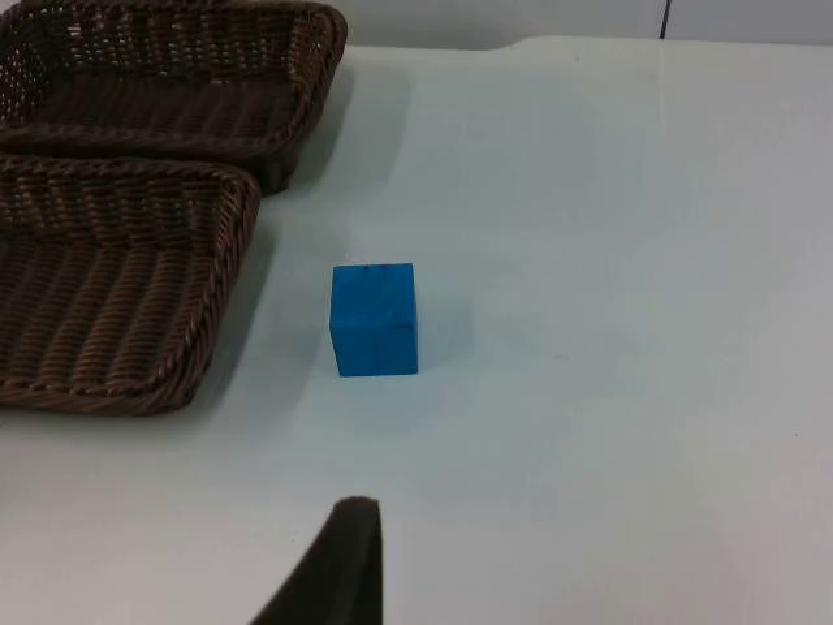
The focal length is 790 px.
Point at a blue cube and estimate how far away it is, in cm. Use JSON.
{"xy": [374, 302], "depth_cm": 46.1}
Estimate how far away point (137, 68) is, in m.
0.684
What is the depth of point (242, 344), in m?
0.508
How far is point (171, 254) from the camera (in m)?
0.547
